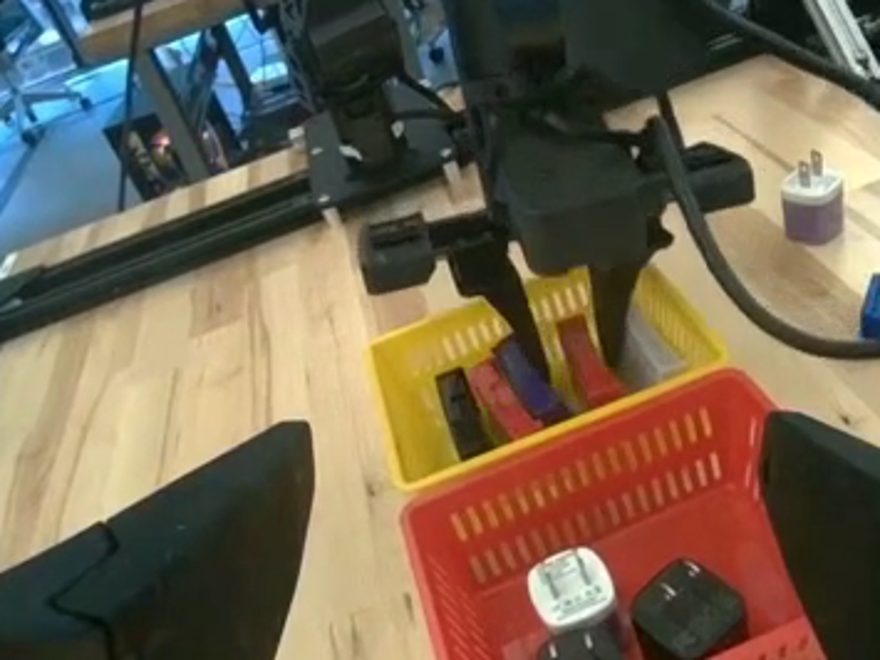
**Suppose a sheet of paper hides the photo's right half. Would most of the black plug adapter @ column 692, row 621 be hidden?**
Yes

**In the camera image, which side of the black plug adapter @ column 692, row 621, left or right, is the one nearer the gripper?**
Left

